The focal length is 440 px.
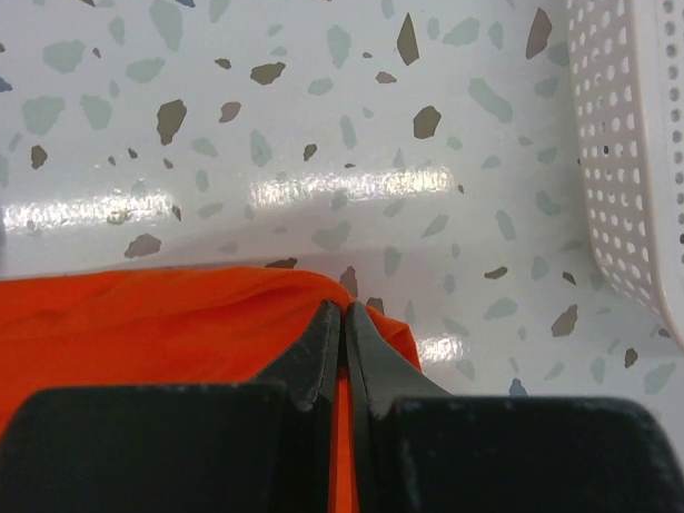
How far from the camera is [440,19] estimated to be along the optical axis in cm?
23.9

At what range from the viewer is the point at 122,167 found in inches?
9.38

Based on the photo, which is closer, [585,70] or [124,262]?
[585,70]

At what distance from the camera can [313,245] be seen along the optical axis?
248 mm

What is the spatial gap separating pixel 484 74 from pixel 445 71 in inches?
0.88

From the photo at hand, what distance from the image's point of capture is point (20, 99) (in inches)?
9.14

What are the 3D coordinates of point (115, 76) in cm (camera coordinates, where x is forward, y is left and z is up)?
(23.3, 12.1, 9.6)

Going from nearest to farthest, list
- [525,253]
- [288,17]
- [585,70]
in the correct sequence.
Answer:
[585,70]
[288,17]
[525,253]

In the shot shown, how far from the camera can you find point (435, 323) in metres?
0.257

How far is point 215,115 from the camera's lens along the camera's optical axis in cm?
23.8

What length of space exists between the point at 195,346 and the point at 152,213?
0.078 m

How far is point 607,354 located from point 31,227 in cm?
34.3

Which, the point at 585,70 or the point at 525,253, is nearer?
the point at 585,70

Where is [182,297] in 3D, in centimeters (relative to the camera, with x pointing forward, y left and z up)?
(21.9, 8.0, -2.1)

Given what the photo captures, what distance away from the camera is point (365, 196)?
247 millimetres

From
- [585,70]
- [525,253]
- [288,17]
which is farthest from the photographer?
[525,253]

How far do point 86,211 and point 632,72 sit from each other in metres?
0.267

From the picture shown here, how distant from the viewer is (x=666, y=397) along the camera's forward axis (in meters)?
0.270

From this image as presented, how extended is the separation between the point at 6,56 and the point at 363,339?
9.94 inches

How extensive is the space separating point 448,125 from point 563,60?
7.6 cm

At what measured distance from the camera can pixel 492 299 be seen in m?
0.257

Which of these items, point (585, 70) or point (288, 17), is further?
point (288, 17)

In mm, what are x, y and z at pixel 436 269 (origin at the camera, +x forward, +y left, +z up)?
(254, -55, -8)
